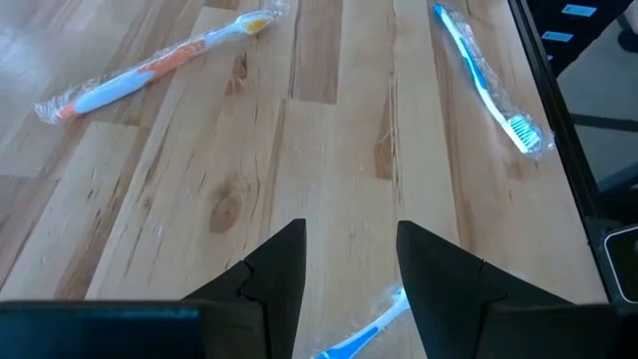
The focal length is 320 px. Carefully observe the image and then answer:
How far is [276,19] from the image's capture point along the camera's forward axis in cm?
30.1

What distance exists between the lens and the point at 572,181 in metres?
0.241

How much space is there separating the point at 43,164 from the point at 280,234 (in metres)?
0.212

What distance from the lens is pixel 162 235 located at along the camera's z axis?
0.197 m

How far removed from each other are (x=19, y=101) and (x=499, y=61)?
399 millimetres

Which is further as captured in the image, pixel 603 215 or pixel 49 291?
pixel 603 215

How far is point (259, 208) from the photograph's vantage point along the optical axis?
0.211 metres

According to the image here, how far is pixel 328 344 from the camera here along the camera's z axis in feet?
0.581

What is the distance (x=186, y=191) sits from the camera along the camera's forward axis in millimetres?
212

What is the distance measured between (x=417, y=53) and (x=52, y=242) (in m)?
0.312

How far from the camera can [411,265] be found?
0.295 ft

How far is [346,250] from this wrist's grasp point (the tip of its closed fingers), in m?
0.097

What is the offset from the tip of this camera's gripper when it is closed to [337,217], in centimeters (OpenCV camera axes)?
(0.1, 0.4, 10.3)

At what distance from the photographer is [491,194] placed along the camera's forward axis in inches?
9.14

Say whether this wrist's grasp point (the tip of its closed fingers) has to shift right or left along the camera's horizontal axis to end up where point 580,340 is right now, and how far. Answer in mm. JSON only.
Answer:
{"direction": "right", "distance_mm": 21}

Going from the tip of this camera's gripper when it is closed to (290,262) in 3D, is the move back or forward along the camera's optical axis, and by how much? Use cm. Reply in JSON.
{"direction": "back", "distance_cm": 3.2}

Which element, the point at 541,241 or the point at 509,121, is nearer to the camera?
the point at 541,241

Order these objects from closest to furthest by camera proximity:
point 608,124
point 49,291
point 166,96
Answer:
point 49,291 < point 166,96 < point 608,124

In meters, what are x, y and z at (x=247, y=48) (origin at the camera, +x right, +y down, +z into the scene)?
(-0.064, -0.117, 0.280)

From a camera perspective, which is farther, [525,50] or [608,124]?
[608,124]

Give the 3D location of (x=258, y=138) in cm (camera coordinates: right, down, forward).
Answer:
(-4.6, -3.3, 23.7)

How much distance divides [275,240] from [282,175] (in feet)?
0.460

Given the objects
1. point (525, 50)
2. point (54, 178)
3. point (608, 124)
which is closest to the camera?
point (54, 178)

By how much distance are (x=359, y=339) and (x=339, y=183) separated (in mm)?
100

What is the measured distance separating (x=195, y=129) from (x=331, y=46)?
0.142 m

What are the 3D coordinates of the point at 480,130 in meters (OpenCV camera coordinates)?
(0.129, -0.042, 0.260)

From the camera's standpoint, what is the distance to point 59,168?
211 millimetres
